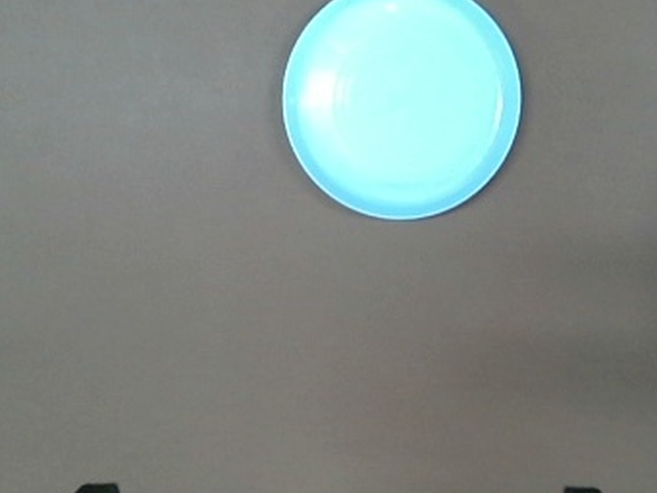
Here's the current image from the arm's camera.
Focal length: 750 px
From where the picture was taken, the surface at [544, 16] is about 57 cm away.
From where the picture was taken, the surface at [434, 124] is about 59 cm away.
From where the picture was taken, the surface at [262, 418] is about 64 cm away.
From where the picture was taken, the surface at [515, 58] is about 58 cm away.
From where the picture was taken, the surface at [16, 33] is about 63 cm away.
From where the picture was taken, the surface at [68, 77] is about 63 cm away.
